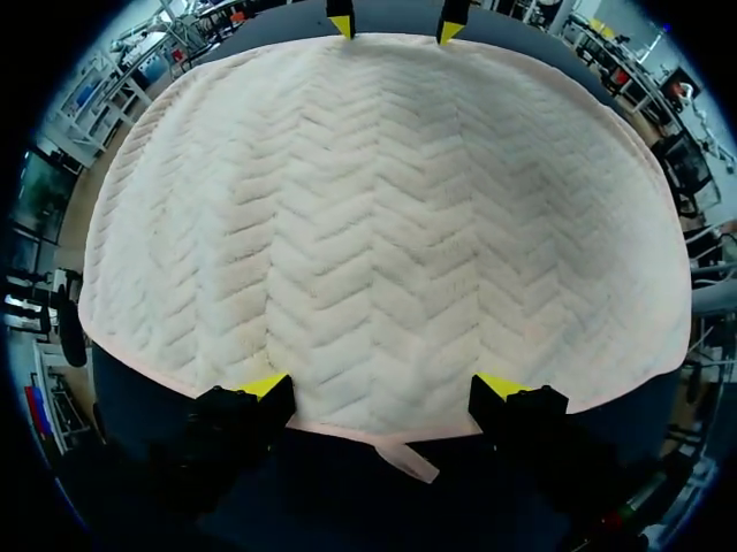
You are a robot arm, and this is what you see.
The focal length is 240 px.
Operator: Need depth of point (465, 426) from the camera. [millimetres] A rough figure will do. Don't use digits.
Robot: one hundred millimetres
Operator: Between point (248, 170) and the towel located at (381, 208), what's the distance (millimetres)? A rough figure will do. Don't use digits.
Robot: eighty-three millimetres
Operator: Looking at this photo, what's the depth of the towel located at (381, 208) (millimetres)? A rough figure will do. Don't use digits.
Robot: one hundred thirteen millimetres
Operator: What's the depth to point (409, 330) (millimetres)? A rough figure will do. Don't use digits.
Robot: one hundred five millimetres
